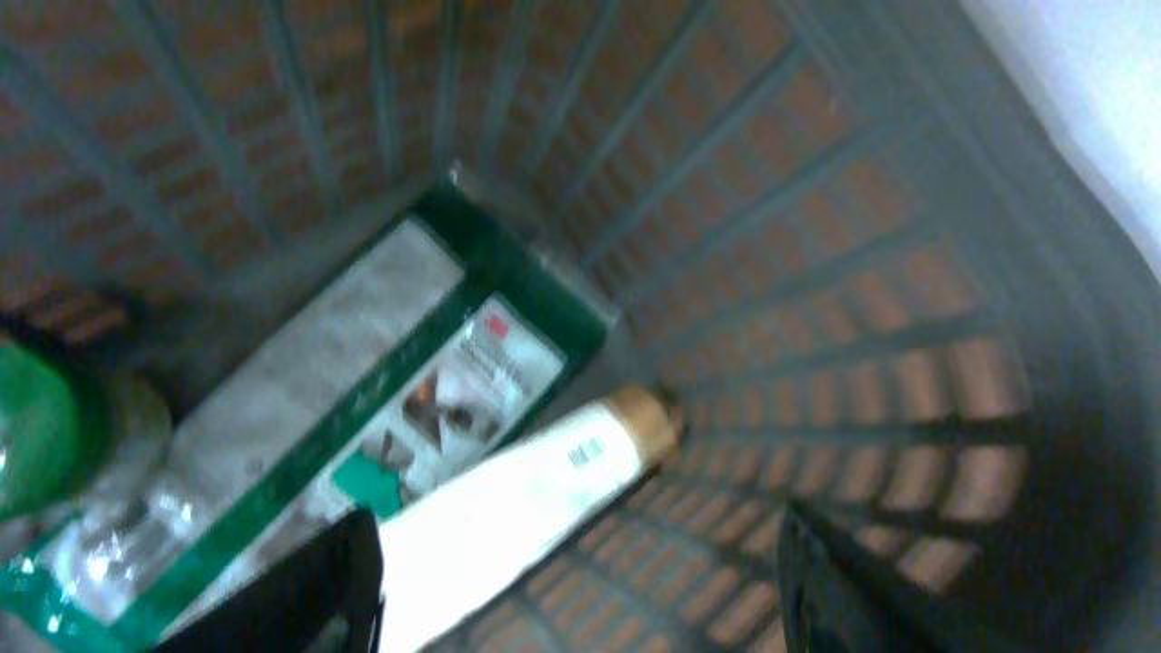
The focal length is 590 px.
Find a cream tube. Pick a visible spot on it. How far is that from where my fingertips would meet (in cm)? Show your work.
Where the fingertips would meet: at (576, 536), depth ≈ 9.5 cm
Cream tube: at (481, 528), depth ≈ 29.5 cm
Forward = object depth - fingertip depth = 29.5 - 9.5 = 20.0 cm
Right of the fingertips ≈ -5.0 cm
Down from the fingertips ≈ 6.7 cm
Total distance = √(forward² + right² + down²) = √(20.0² + (-5.0)² + 6.7²) = 21.7 cm
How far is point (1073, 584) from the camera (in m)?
0.140
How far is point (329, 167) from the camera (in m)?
0.292
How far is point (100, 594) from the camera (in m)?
0.276
